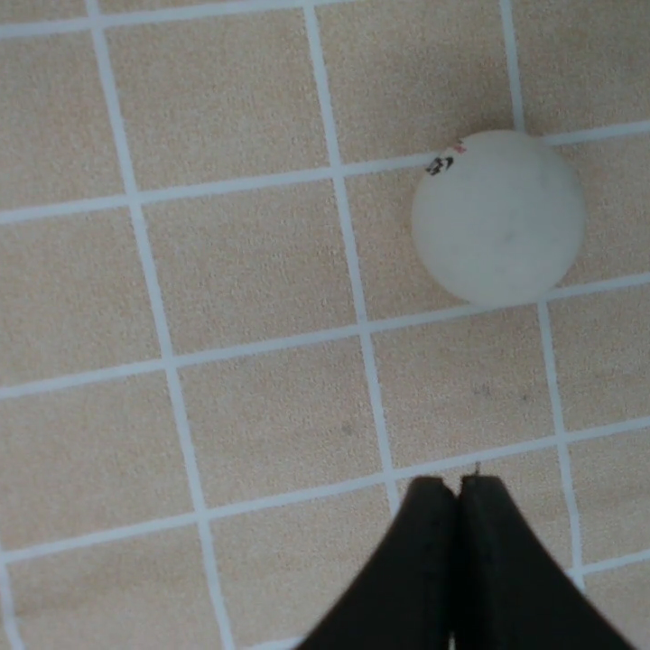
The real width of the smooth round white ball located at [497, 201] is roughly 38 millimeters.
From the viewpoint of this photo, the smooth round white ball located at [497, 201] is 169 millimeters away.
